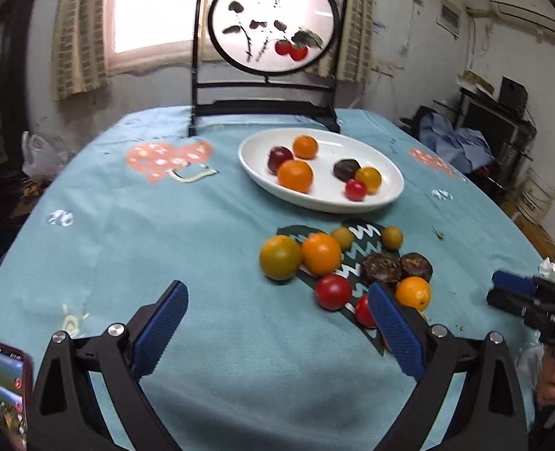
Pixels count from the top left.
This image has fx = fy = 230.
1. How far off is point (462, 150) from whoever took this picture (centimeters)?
84.6
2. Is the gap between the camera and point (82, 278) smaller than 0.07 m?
No
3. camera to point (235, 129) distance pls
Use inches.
18.5
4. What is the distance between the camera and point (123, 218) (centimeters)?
23.2
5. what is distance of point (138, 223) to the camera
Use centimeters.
23.0
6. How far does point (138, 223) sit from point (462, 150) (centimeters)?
130.6
